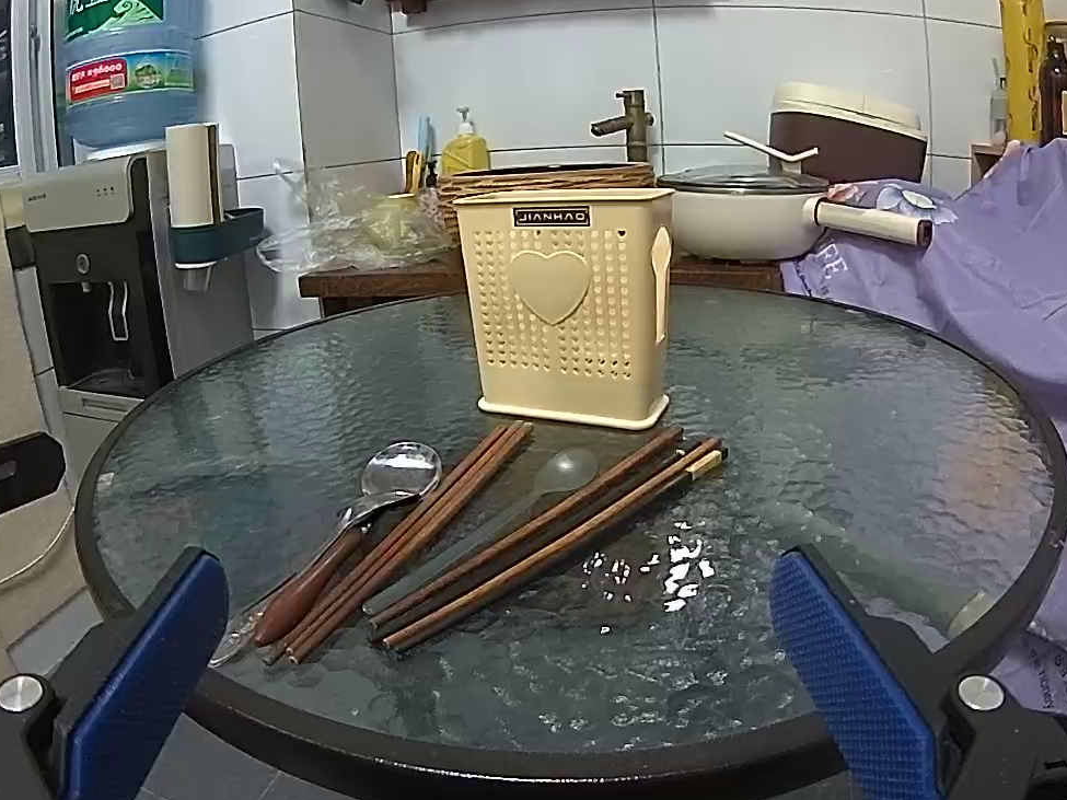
The cream perforated utensil holder has a depth from the camera of seventeen inches.
Side to side, the width of the cream perforated utensil holder is about five inches.
Between the cream perforated utensil holder located at (564, 268) and the brown wooden chopstick located at (704, 456), the distance is six inches.
The z-distance from the camera to the brown wooden chopstick located at (704, 456) is sixteen inches.
